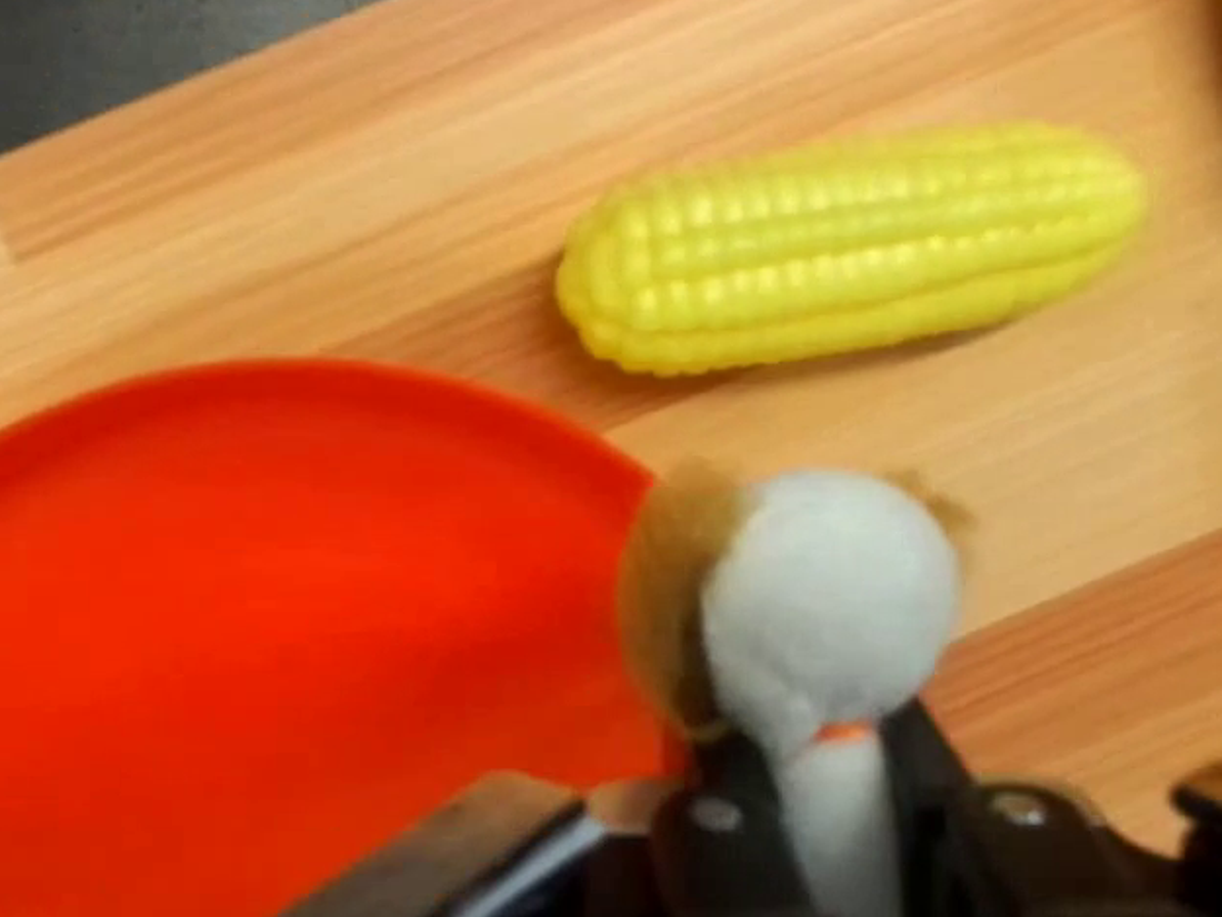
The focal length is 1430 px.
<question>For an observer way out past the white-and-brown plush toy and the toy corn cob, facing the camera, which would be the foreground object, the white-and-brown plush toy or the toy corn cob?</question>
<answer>the toy corn cob</answer>
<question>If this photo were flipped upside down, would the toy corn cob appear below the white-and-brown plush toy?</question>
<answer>yes</answer>
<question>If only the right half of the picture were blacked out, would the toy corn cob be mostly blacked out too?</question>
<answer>yes</answer>
